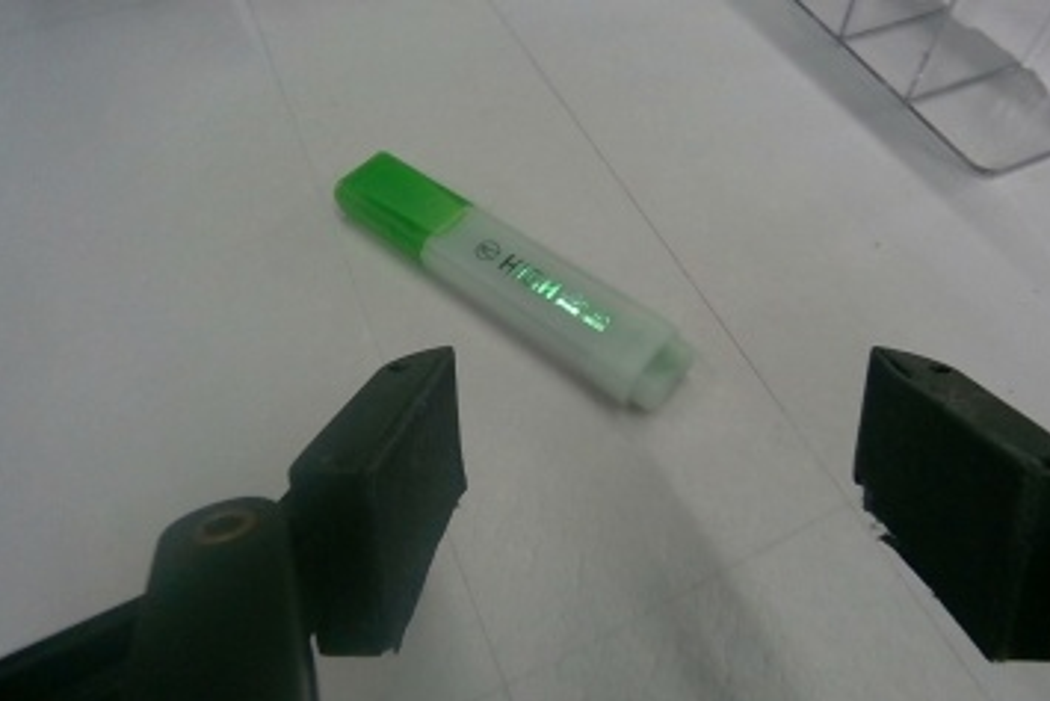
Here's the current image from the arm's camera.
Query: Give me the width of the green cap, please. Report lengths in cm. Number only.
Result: 2.2
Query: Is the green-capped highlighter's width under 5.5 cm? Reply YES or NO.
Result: YES
